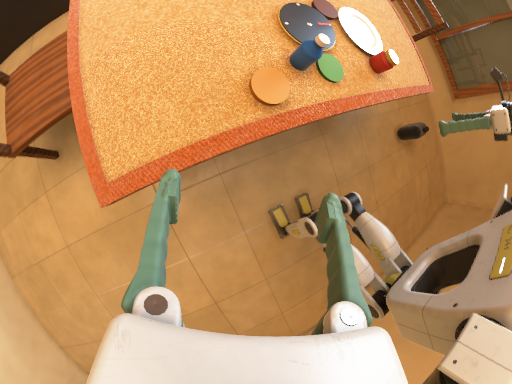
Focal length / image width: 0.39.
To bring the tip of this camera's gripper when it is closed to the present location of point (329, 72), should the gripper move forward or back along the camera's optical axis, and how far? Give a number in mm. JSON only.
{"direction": "forward", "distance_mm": 313}

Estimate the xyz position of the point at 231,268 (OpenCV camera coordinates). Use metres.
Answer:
(-0.163, 0.509, 1.271)

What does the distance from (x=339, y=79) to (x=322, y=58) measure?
0.08m

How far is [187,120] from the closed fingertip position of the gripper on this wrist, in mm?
316

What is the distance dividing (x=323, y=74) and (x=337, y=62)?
0.286 ft

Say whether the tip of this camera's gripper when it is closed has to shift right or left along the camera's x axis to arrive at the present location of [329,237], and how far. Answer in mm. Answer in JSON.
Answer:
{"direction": "right", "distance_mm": 58}

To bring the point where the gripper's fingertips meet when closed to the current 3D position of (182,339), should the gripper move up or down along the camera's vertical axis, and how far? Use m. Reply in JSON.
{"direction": "down", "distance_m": 0.037}

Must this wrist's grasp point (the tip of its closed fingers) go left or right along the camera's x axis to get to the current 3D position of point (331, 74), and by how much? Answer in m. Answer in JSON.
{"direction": "right", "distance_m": 0.224}

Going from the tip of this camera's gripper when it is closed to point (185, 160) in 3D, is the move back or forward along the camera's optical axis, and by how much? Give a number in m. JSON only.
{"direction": "forward", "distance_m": 0.232}

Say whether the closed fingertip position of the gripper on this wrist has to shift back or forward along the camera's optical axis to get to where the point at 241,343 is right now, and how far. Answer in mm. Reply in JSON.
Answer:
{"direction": "back", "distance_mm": 131}

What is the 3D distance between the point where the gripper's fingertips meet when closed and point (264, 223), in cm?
115.6

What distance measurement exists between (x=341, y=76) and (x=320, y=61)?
3.20 inches

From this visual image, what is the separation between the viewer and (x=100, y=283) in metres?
1.00

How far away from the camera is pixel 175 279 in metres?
1.16

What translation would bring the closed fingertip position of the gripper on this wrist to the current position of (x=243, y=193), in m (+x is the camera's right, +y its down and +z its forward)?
(-0.074, 0.005, 1.077)

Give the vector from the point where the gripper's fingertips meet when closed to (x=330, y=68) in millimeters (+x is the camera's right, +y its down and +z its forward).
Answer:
(223, -368, 313)

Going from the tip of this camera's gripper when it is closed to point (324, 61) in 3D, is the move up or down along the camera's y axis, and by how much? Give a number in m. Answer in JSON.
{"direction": "up", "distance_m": 0.387}

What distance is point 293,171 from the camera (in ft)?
4.41

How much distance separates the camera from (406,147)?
1.75m

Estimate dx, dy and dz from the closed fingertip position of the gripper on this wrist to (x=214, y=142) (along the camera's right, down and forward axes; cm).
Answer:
(-8.6, -11.2, 24.7)
